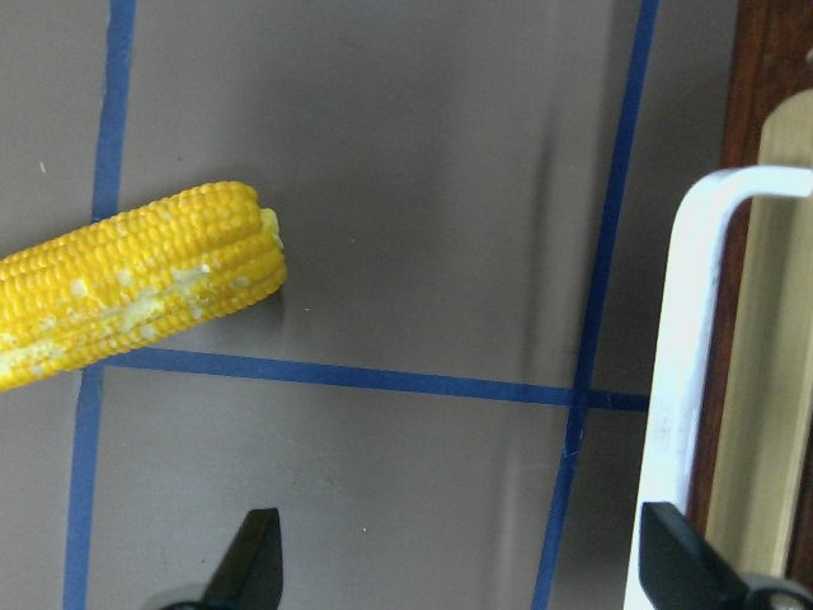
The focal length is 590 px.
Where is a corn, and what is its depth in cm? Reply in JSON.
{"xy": [187, 259], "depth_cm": 22.1}
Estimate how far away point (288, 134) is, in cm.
26.6
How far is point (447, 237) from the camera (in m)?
0.29
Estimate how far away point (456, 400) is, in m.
0.30
